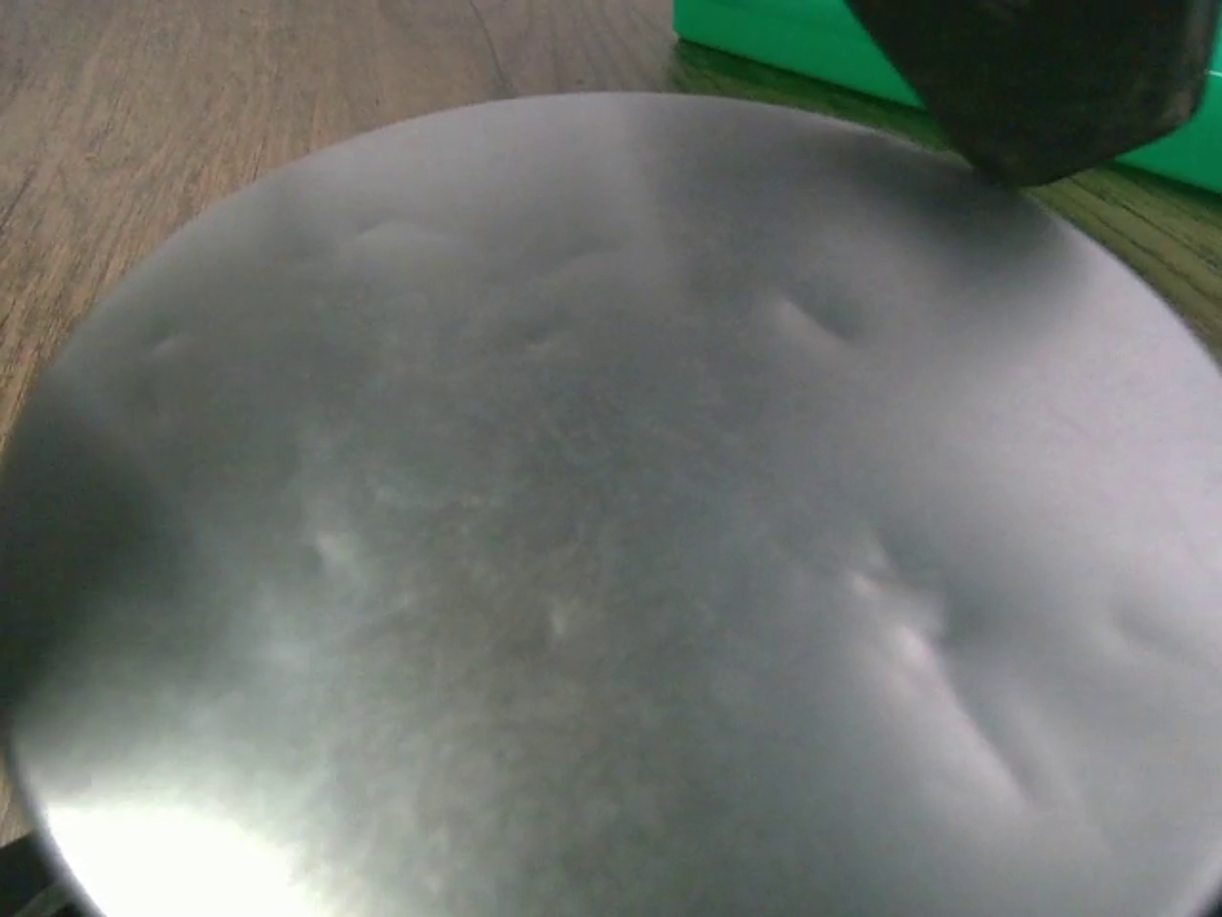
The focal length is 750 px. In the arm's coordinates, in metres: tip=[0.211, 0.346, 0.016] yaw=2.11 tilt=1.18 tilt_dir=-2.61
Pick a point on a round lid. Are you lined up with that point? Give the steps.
Round lid: at (579, 505)
Spot straight below the gripper: (619, 727)
Offset right in the picture: about -0.004 m
Offset up in the picture: about -0.008 m, after correcting for the viewing angle (in raw pixels, the point is above the landing spot)
Picture right, in the arm's axes = (cos(yaw), sin(yaw)) = (cos(2.11), sin(2.11)) = (-0.513, 0.858)
Picture up, in the arm's axes = (-sin(yaw), cos(yaw)) = (-0.858, -0.513)
Move = offset right * picture right + offset up * picture up = -0.004 * (-0.513, 0.858) + (-0.008) * (-0.858, -0.513) = (0.009, 0.001) m
New position = tip + move = (0.211, 0.346) + (0.009, 0.001) = (0.220, 0.347) m
Distance to move = sqrt(0.009^2 + 0.001^2) = 0.009 m
Lined up (within 0.02 m)? 0.009 < 0.02, so yes
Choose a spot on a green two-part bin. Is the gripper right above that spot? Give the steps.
Green two-part bin: at (816, 39)
Spot straight below the gripper: (619, 727)
Offset right in the picture: about 0.059 m
Offset up in the picture: about 0.201 m
Picture right, in the arm's axes = (cos(yaw), sin(yaw)) = (cos(2.11), sin(2.11)) = (-0.513, 0.858)
Picture up, in the arm's axes = (-sin(yaw), cos(yaw)) = (-0.858, -0.513)
Move = offset right * picture right + offset up * picture up = 0.059 * (-0.513, 0.858) + 0.201 * (-0.858, -0.513) = (-0.203, -0.052) m
New position = tip + move = (0.211, 0.346) + (-0.203, -0.052) = (0.008, 0.294) m
Distance to move = sqrt((-0.203)^2 + (-0.052)^2) = 0.210 m
Lined up (within 0.02 m)? 0.210 >= 0.02, so no
